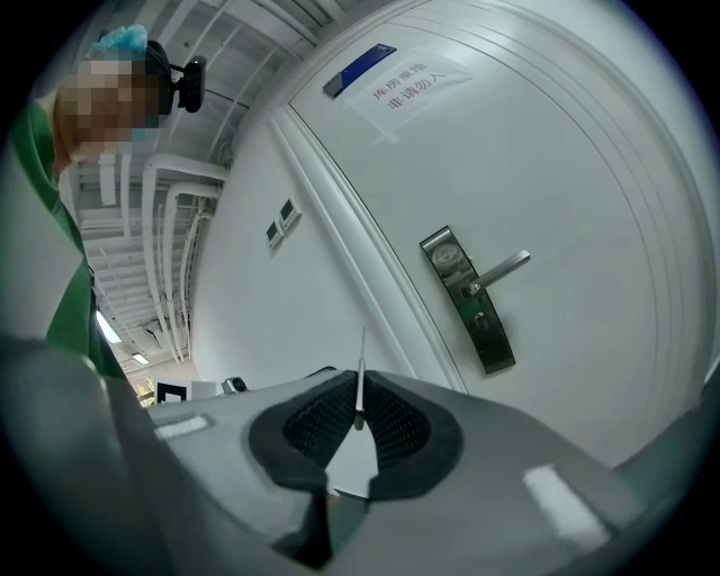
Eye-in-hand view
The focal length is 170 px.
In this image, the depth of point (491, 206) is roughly 26.4 cm.
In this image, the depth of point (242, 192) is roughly 70.7 cm.
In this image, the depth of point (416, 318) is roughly 36.4 cm.
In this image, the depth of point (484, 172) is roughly 25.7 cm.
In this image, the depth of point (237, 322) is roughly 80.6 cm.
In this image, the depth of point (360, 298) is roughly 42.2 cm.
